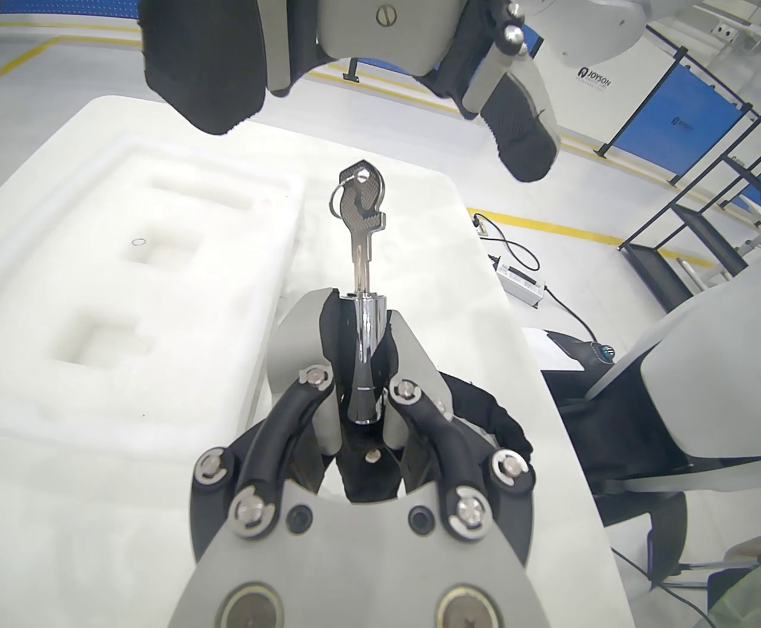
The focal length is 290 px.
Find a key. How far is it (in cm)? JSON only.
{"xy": [363, 190], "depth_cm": 11.7}
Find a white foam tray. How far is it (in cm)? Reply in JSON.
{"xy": [141, 284], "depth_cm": 20.9}
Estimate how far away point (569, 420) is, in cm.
62.7
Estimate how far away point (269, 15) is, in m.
0.09
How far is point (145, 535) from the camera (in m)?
0.16
